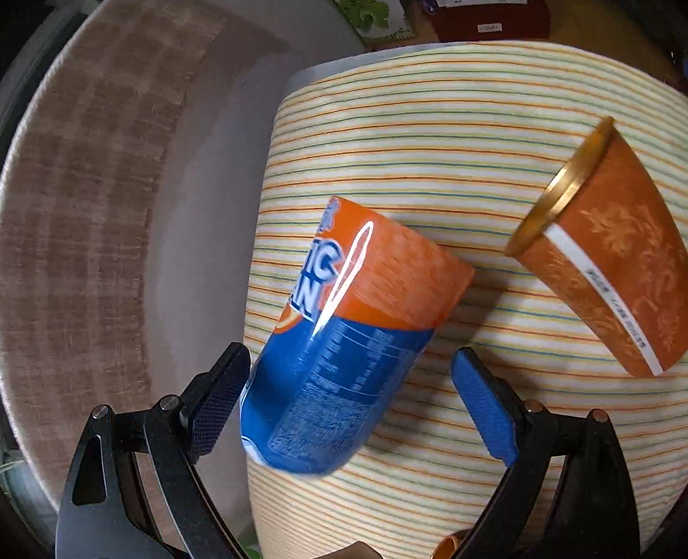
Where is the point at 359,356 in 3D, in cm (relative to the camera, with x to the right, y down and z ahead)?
(0.5, 2.3, 7.9)

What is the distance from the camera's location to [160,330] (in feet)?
0.536

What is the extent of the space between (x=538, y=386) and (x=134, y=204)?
10.09 inches

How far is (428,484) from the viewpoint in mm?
114

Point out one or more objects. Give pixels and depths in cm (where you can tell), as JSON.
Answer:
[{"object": "striped tablecloth", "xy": [434, 141], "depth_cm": 12.5}, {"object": "orange paper cup", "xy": [610, 260]}]

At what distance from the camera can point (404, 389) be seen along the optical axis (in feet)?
0.415

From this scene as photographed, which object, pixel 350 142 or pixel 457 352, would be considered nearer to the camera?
pixel 457 352

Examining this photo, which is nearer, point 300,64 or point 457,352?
point 457,352

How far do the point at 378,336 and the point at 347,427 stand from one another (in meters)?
0.039

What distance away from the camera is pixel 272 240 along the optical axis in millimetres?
173

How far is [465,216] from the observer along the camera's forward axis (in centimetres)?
11.7

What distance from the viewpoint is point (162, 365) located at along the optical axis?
163 mm

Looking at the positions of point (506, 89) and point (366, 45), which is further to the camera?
point (366, 45)

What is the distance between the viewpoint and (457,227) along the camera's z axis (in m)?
0.119

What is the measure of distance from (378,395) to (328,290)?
0.134 feet

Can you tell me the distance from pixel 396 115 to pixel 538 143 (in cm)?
8.1

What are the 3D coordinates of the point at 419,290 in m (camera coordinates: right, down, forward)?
(0.021, 0.003, 0.075)

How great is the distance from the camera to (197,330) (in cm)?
19.2
